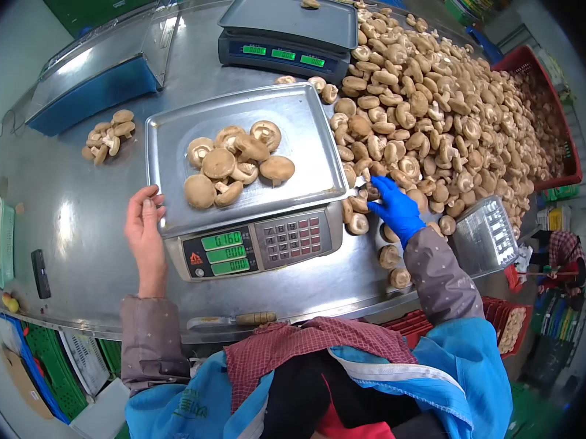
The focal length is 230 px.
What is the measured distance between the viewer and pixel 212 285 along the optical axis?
44.0 centimetres

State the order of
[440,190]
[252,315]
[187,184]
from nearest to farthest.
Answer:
[187,184]
[252,315]
[440,190]

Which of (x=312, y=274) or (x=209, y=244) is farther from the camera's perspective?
(x=312, y=274)

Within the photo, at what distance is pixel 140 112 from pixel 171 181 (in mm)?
306

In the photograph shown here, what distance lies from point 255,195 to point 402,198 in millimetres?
271

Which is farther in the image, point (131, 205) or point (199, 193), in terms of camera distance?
point (199, 193)

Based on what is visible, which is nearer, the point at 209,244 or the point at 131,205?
the point at 131,205

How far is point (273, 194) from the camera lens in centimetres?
36.8

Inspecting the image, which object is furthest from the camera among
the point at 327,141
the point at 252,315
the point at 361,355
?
the point at 252,315

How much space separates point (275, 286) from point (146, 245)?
0.940 ft

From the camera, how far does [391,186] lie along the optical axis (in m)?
0.41

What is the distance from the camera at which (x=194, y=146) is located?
0.32m

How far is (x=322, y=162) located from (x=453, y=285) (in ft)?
1.02

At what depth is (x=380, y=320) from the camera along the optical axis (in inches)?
50.63

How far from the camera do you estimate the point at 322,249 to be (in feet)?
1.45

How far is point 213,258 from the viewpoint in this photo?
0.40 metres

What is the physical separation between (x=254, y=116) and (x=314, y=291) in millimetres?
381

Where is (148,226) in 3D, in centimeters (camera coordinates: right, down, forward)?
(-18.7, 0.9, 24.9)

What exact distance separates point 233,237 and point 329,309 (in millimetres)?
266

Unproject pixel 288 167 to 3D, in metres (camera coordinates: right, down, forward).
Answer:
(-0.006, -0.079, 0.335)

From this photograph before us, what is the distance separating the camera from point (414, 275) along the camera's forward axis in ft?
1.21

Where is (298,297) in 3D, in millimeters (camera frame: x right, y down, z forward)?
(13, 167, 467)

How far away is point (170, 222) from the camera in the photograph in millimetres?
338
